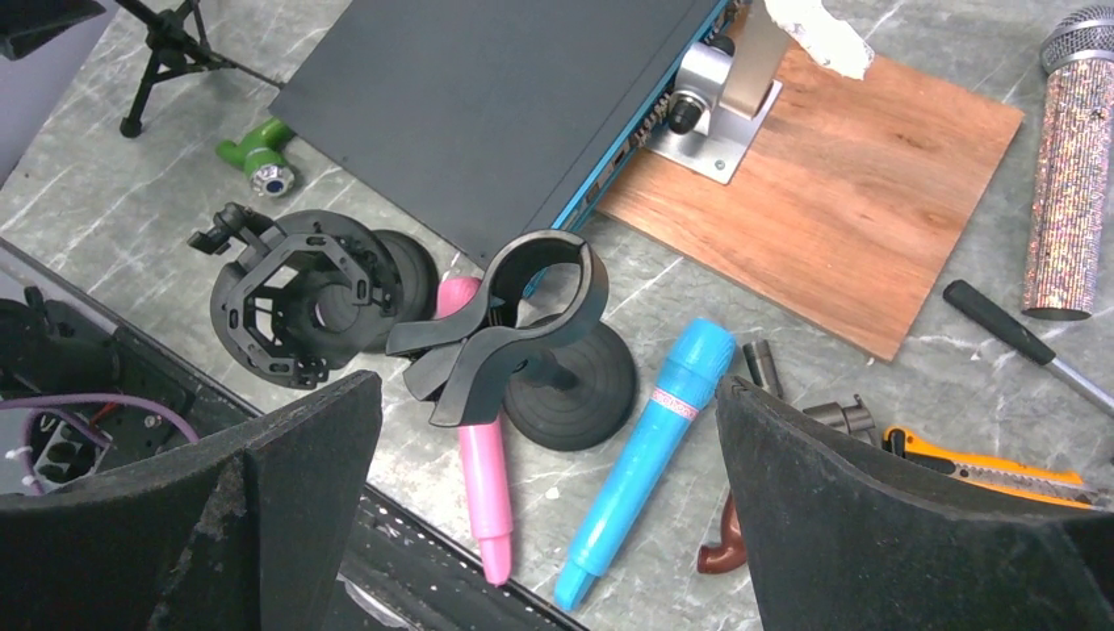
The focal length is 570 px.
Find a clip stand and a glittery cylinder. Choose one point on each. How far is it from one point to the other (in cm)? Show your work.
Clip stand: at (481, 351), depth ≈ 23.3 cm
Glittery cylinder: at (1073, 161), depth ≈ 39.7 cm
Difference across the image ≈ 41.0 cm
Depth difference = 39.7 - 23.3 = 16.4 cm
Total distance = sqrt(difference across the image^2 + depth difference^2) = sqrt(41.0^2 + 16.4^2) = 44.2 cm
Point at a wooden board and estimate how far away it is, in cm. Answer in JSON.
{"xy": [829, 229], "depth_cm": 44.0}
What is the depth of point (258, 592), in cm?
9.2
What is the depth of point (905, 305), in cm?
42.0
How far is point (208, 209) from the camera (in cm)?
55.7
